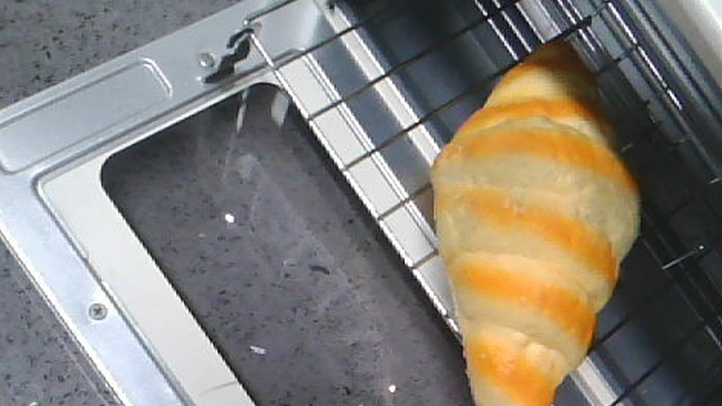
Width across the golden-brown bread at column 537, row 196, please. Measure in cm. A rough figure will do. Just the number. 7
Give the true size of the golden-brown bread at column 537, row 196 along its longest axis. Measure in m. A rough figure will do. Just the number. 0.12
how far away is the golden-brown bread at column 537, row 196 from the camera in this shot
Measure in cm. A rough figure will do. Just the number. 26
